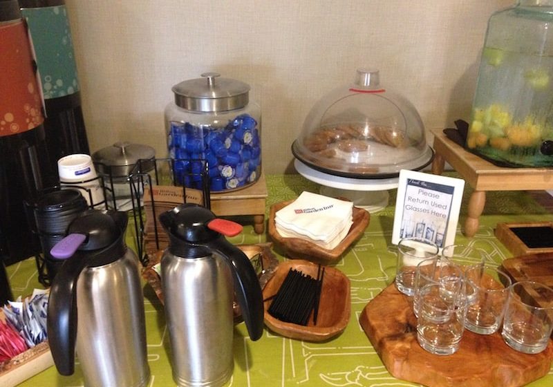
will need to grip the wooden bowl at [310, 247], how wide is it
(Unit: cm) Around 17.2 centimeters, I'd say.
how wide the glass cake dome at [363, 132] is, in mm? About 272 millimeters across.
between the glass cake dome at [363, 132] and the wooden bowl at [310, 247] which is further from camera The glass cake dome is farther.
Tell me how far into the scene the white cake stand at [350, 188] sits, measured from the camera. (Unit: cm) It's roughly 151.7 centimeters from the lens.
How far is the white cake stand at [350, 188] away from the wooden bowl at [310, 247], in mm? About 206 millimeters.
